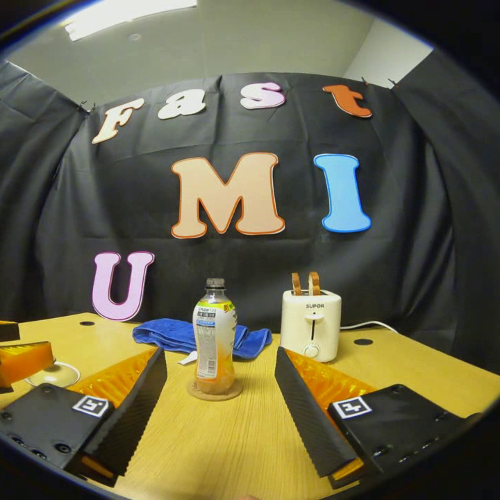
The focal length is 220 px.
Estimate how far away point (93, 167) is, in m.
0.91
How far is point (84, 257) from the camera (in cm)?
85.7
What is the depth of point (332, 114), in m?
0.64
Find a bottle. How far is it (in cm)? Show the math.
Pixel: (215, 310)
Opposite edges: (194, 335), (234, 335)
Apparent size = 234 − 194 = 40 px
True size ≈ 5.8 cm
Depth = focal length × true size / apparent size = 220 × 5.8 / 40 = 31.9 cm
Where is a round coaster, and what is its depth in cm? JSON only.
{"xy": [194, 391], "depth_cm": 31.4}
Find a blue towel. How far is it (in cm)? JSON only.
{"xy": [166, 332], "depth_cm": 57.6}
